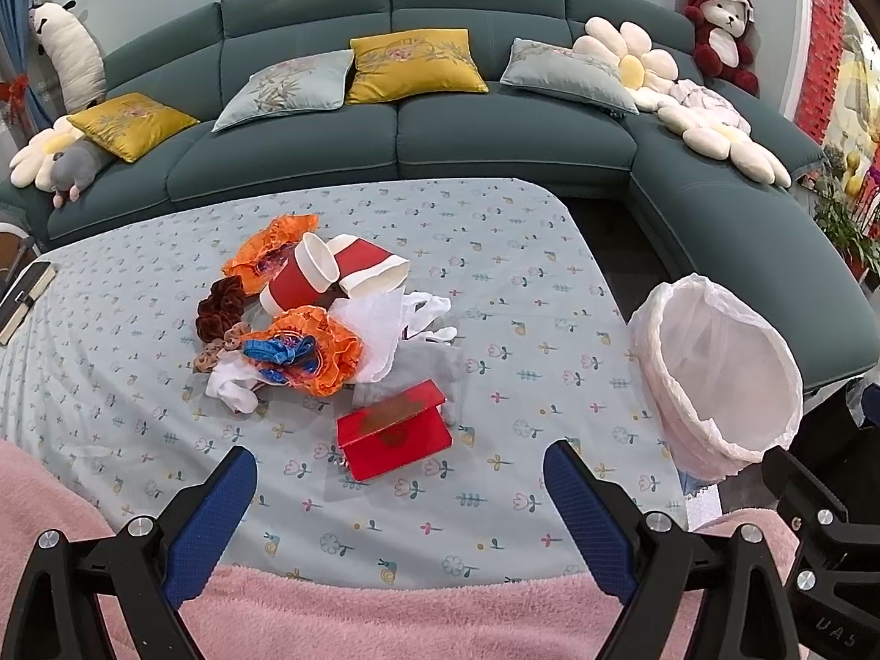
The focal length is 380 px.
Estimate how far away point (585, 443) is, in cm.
29.8
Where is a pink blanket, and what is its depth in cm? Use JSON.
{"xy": [482, 632], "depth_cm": 20.3}
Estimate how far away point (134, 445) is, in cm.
32.3
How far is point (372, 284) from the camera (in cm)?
39.9
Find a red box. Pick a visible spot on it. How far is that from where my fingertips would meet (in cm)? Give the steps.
Where the fingertips would meet: pixel (396, 436), depth ~ 13.1 cm
Red box: pixel (377, 425), depth ~ 28.6 cm
Ahead = object depth - fingertip depth = 28.6 - 13.1 = 15.5 cm
Right of the fingertips ~ -1.5 cm
Down from the fingertips ~ 3.2 cm
Straight-line distance = sqrt(ahead**2 + right**2 + down**2) = sqrt(15.5**2 + (-1.5)**2 + 3.2**2) = 15.9 cm
